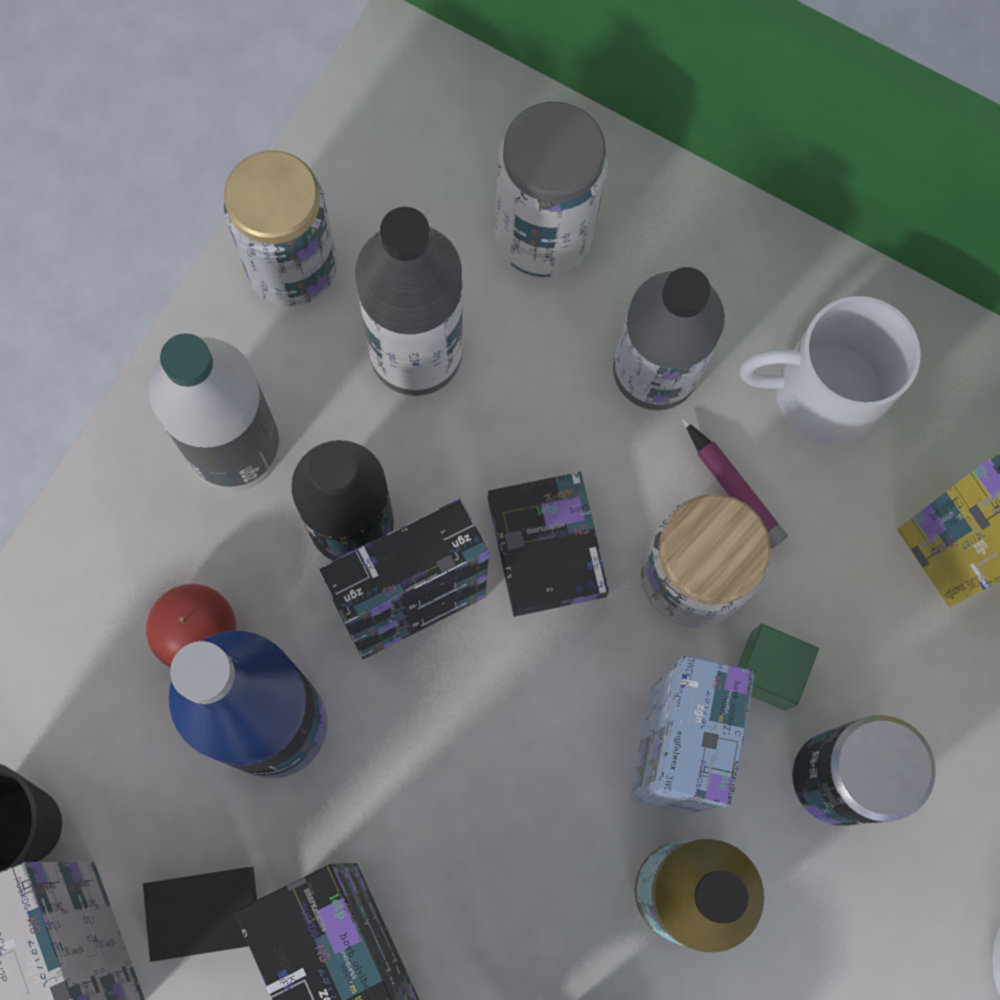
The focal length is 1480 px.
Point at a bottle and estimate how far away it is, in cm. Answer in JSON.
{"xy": [215, 412], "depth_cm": 93.6}
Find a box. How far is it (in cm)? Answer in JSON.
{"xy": [409, 578], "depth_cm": 90.5}
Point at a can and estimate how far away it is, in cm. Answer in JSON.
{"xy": [864, 772], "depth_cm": 92.7}
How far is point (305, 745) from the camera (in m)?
0.96
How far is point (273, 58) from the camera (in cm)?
215.5
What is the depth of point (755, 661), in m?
1.02
